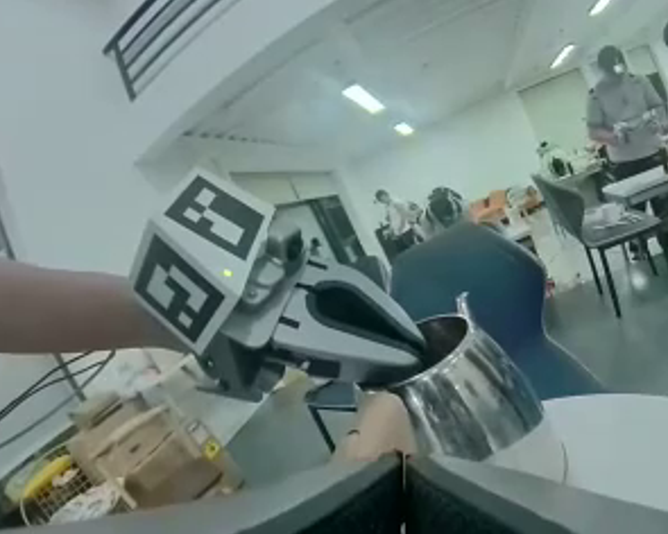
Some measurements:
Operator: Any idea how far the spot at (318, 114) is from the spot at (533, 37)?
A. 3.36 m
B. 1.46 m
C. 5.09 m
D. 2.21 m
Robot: A
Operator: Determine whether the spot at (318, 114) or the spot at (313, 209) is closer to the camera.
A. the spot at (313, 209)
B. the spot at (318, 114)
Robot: B
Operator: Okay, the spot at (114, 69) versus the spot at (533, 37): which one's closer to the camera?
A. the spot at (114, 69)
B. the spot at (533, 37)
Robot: A
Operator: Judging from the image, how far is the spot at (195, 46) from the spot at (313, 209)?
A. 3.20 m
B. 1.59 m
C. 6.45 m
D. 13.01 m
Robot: A
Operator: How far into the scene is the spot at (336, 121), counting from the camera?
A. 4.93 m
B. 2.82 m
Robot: A
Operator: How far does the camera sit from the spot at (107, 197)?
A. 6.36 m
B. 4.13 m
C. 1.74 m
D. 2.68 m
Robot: D
